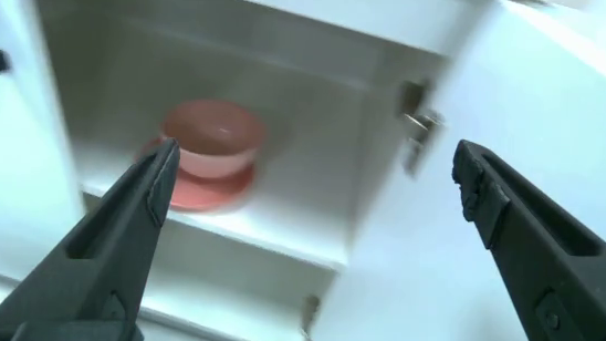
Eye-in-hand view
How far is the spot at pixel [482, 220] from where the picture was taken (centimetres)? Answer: 10.9 cm
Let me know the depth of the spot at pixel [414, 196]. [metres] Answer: 0.303 m
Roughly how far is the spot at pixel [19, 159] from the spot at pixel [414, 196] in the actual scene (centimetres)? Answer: 45.1 cm
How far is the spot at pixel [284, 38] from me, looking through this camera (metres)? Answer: 0.766 m
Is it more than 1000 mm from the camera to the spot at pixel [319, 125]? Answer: no
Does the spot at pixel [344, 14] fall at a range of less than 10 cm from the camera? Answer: no
